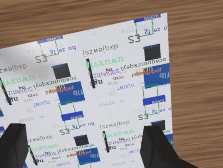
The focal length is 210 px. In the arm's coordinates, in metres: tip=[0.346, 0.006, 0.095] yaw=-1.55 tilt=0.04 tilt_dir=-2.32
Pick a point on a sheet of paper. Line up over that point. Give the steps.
Sheet of paper: pixel (62, 98)
Going straight down, the gripper lands at: (83, 92)
Gap right in the picture ≈ -0.018 m
Gap up in the picture ≈ -0.006 m
Picture right, in the arm's axes = (cos(yaw), sin(yaw)) = (cos(-1.55), sin(-1.55)) = (0.021, -1.000)
Picture up, in the arm's axes = (-sin(yaw), cos(yaw)) = (1.000, 0.021)
Move = gap right * picture right + gap up * picture up = -0.018 * (0.021, -1.000) + (-0.006) * (1.000, 0.021) = (-0.006, 0.018) m
Target = tip + move = (0.346, 0.006) + (-0.006, 0.018) = (0.340, 0.024) m
Distance to move = sqrt((-0.006)^2 + 0.018^2) = 0.019 m
Lined up before the move (within 0.02 m)? 0.019 < 0.02, so yes
